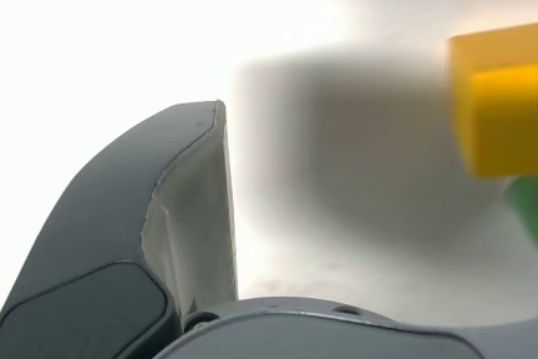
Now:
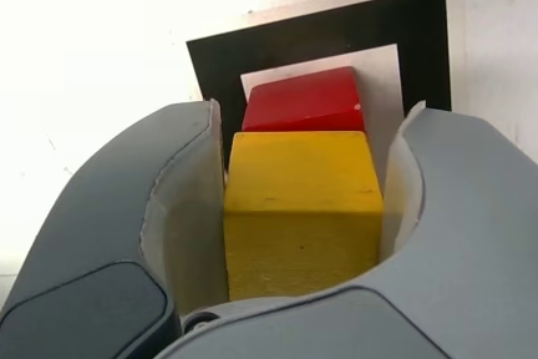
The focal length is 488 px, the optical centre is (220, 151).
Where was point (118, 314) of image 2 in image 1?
on the gripper
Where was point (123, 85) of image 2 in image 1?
hidden
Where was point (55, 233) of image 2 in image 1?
on the gripper
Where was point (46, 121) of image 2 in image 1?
hidden
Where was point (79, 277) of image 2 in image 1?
on the gripper
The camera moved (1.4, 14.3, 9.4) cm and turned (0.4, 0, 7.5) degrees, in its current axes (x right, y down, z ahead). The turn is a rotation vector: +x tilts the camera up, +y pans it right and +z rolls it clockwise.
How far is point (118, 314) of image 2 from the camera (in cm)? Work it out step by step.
Match in image 1: it moves with the camera, so can't triangulate
Depth by eye ≈ 6.7 cm
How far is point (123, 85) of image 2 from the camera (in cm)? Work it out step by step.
Match in image 1: hidden, so can't triangulate
Depth by eye ≈ 20.8 cm
